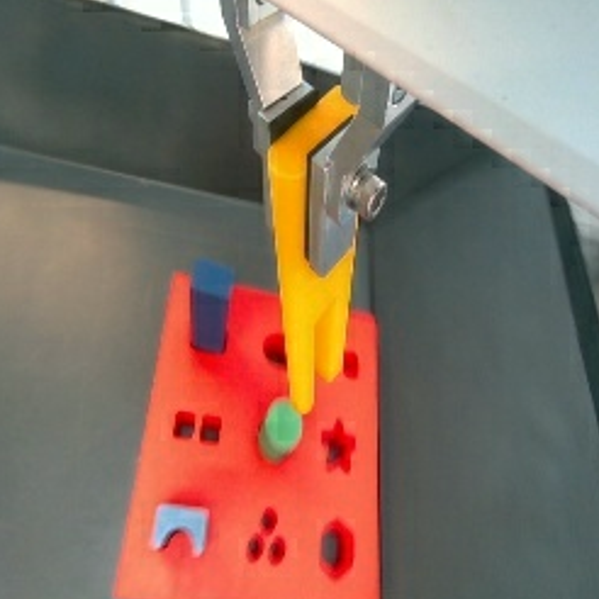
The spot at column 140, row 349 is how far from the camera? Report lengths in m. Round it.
0.41 m
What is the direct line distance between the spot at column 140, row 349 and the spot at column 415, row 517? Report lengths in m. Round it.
0.32 m
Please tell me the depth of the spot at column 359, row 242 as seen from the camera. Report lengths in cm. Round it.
53 cm
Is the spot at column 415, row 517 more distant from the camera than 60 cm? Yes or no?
no
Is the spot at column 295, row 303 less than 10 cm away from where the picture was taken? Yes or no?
no
